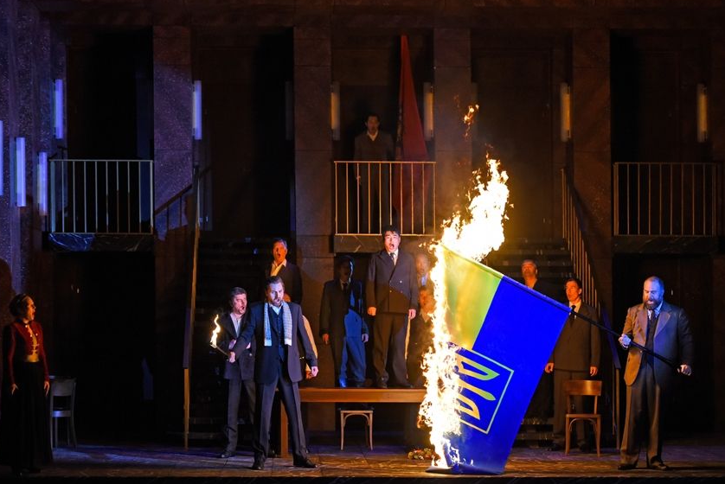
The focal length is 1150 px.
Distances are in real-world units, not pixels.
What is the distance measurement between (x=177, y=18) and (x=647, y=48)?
7034 mm

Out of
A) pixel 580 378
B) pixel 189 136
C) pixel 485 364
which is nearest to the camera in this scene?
pixel 485 364

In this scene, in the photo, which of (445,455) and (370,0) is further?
(370,0)

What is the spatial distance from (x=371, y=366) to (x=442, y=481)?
19.0 feet

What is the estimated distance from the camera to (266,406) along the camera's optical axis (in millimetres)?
11936

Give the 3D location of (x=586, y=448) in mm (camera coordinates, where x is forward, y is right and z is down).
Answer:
(13281, 2576, 2387)

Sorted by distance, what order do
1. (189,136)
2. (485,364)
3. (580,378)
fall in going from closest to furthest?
(485,364)
(580,378)
(189,136)

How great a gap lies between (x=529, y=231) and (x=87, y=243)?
6.68 metres

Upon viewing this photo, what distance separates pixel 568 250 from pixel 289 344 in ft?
19.2

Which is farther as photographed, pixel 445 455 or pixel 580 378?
pixel 580 378

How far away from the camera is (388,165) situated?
55.9 feet

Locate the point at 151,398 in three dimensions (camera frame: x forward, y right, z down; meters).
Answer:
(17.24, -3.14, 2.33)

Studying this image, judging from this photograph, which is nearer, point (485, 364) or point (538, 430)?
point (485, 364)

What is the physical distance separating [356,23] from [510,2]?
7.36 ft

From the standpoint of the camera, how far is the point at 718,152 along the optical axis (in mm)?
16256

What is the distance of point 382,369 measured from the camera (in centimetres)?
1409

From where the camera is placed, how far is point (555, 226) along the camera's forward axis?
17.6 m

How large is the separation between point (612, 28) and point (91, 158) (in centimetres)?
797

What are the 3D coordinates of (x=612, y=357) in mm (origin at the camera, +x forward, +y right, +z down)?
(13750, 2989, 1378)

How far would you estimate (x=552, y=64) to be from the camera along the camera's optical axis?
57.3ft

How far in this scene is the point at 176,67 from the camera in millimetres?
16212

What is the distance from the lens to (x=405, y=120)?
16.9 m

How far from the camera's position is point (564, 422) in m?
13.6
